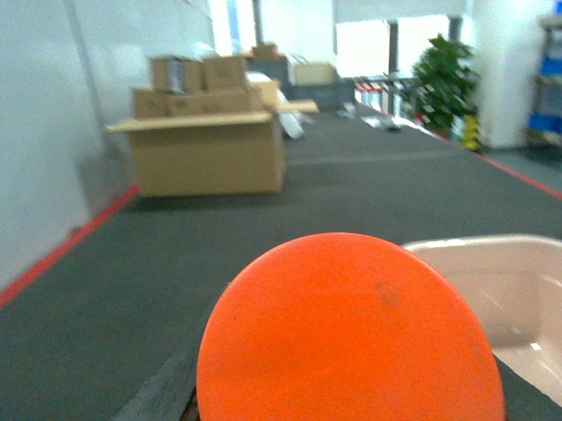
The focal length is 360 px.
Question: Estimate how far the orange disc at <351, 337> lies from the spot at <239, 111> in the physical scene.
Options: 1064 millimeters | 315 millimeters | 171 millimeters | 579 millimeters
Answer: 1064 millimeters

Question: please estimate depth for the orange disc at <351, 337>
Options: 33 millimeters | 62 millimeters
Answer: 62 millimeters

Question: Order the spot at <3, 282> and the spot at <239, 111> by distance to the camera: which is closest?
Options: the spot at <3, 282> | the spot at <239, 111>
Answer: the spot at <3, 282>

Question: Please verify whether the lens is less than 200 millimeters from the spot at <511, 303>.
Options: Yes | No
Answer: No

Question: Is the spot at <215, 349> further back in the scene than the spot at <23, 278>?
Options: No | Yes
Answer: No

Question: What's the depth of the spot at <501, 325> in this frame?
Options: 461 millimeters | 2218 millimeters | 1011 millimeters | 210 millimeters
Answer: 461 millimeters

Question: More than 2000 millimeters between the camera and the spot at <112, 225>?
Options: Yes | No
Answer: No

Question: Judging from the image, how far is the spot at <501, 325> from the spot at <215, 349>?
Options: 507 millimeters | 757 millimeters
Answer: 507 millimeters

